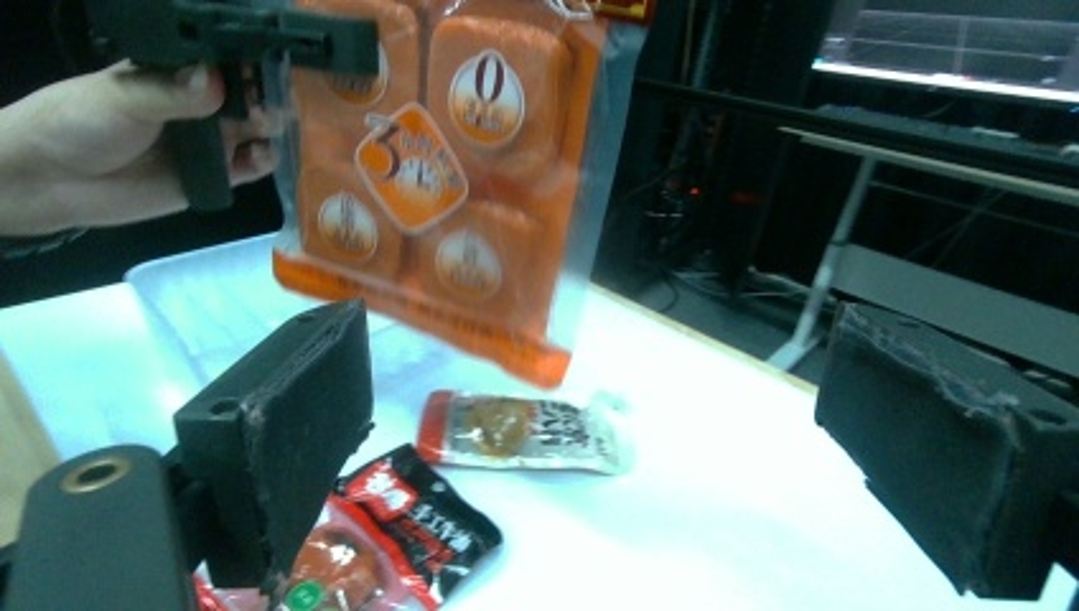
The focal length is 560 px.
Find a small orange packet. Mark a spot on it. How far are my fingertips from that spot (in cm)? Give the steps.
Where the fingertips would meet: pixel (582, 337), depth: about 11.2 cm
Small orange packet: pixel (522, 431), depth: about 42.0 cm
Forward = object depth - fingertip depth = 42.0 - 11.2 = 30.8 cm
Right of the fingertips: about -2.0 cm
Down from the fingertips: about 9.0 cm
Total distance = sqrt(forward^2 + right^2 + down^2) = sqrt(30.8^2 + (-2.0)^2 + 9.0^2) = 32.2 cm
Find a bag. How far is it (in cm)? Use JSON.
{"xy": [446, 192], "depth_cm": 25.4}
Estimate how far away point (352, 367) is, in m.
0.088
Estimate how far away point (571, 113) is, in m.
0.235
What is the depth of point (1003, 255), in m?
1.545
